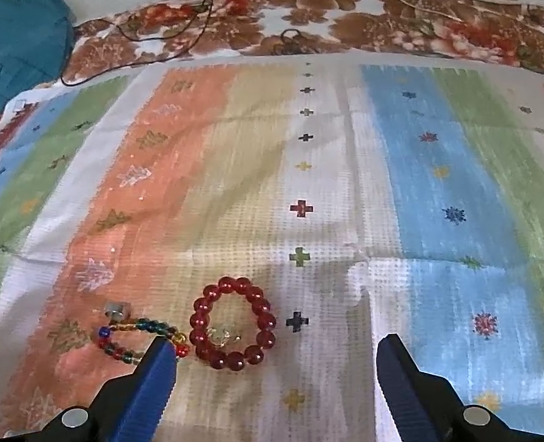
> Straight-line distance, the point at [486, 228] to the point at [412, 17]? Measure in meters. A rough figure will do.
0.54 meters
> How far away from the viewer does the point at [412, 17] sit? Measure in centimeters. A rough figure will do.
62 centimeters
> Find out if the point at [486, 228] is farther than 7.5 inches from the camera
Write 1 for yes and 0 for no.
1
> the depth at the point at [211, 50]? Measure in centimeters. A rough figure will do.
63 centimeters
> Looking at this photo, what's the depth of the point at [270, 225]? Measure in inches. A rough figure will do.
12 inches
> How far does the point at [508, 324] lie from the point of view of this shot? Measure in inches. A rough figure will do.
9 inches
